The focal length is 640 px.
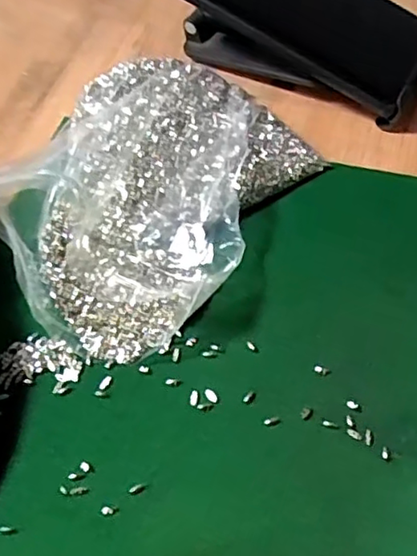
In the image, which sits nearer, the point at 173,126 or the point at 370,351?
the point at 370,351

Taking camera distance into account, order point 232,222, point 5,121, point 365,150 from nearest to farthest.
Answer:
point 232,222, point 365,150, point 5,121

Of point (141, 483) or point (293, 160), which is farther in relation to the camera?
point (293, 160)

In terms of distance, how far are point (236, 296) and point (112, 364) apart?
68 millimetres

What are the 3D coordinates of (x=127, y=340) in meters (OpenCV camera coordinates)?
(-0.038, 0.030, 0.309)

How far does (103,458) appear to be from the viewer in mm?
282

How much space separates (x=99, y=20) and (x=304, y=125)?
0.582ft

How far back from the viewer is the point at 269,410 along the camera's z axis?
11.11 inches

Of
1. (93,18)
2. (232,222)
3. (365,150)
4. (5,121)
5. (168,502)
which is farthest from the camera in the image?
(93,18)

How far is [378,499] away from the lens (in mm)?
256

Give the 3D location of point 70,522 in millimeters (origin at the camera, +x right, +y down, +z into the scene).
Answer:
(-56, 101, 269)

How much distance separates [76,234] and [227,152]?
90 mm

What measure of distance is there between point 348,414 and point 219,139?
0.525 ft

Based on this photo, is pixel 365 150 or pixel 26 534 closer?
pixel 26 534

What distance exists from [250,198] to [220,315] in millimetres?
68

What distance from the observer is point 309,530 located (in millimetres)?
254

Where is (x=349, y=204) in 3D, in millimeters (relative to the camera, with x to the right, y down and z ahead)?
(77, -40, 342)

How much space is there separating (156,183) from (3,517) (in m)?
0.17

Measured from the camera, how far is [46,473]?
28.1cm

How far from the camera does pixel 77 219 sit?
33.9 centimetres

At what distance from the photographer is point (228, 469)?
272mm

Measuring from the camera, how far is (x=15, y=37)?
45.4 centimetres

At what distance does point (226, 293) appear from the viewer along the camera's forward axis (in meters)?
0.32
